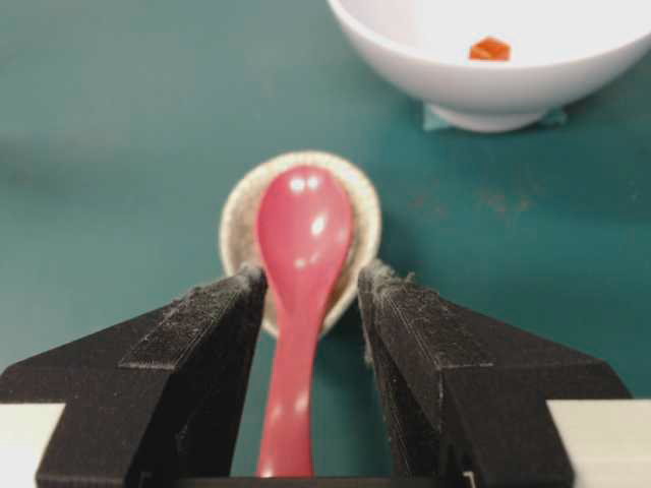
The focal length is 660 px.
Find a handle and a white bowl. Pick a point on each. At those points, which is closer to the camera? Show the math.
Handle: at (286, 446), depth ≈ 18.6 cm
White bowl: at (530, 83), depth ≈ 25.3 cm
Comparison: 18.6 < 25.3
Answer: handle
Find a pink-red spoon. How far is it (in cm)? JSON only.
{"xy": [303, 226], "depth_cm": 26.5}
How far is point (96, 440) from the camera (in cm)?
7.7
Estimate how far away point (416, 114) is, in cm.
33.8
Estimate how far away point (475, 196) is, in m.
0.298
